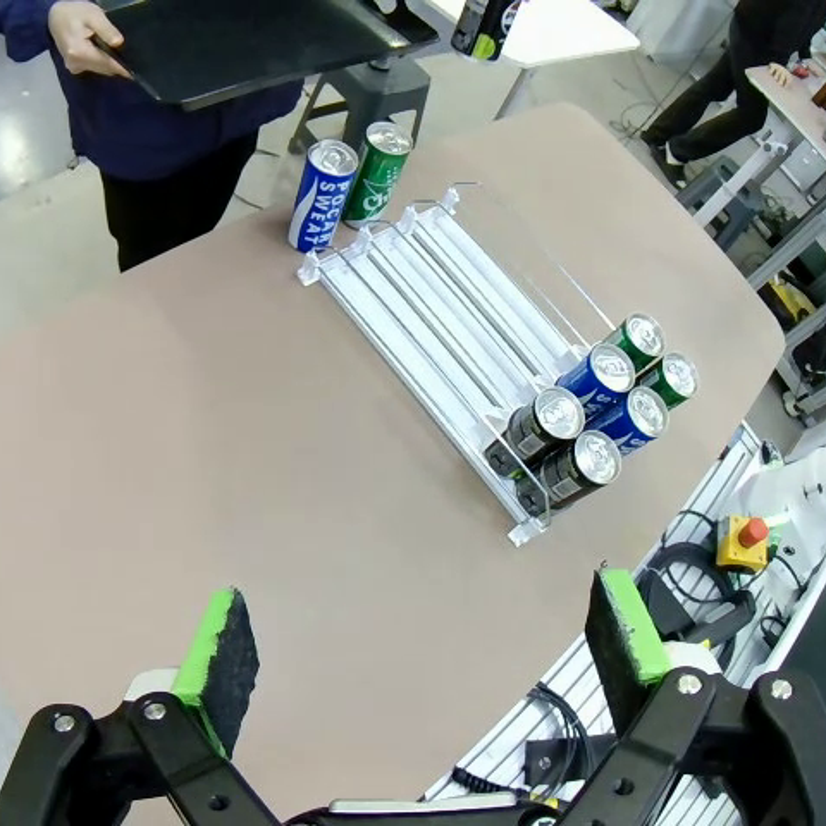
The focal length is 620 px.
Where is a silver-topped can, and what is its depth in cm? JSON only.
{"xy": [548, 422], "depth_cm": 54.0}
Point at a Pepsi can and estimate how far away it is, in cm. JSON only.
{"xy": [601, 379], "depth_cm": 55.4}
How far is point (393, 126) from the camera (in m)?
0.629
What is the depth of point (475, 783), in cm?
63.6
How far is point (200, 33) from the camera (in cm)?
61.0
